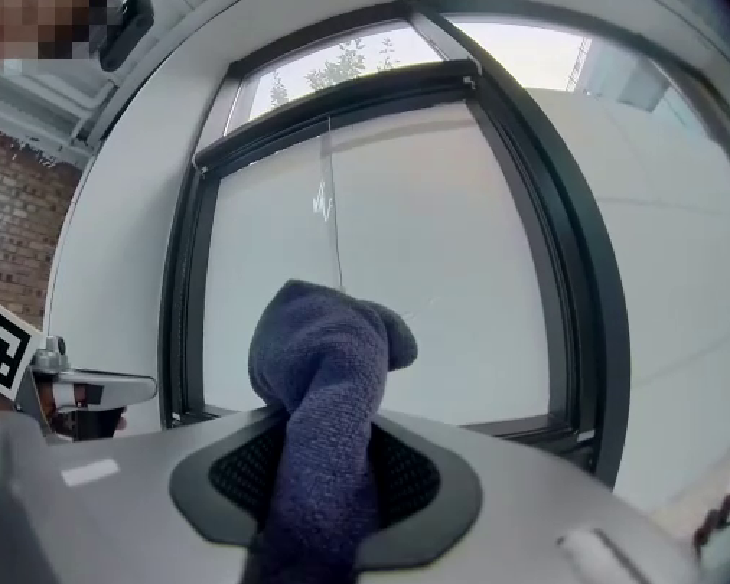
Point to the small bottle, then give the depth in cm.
I don't see any small bottle in this image.
Tell me which of the spot at pixel (511, 240) and the spot at pixel (234, 219) sits nearer to the lens. Tell me briefly.
I'd say the spot at pixel (511, 240).
Looking at this photo, what's the depth of the spot at pixel (315, 183)? Tell me briefly.
I'd say 51.2 cm.
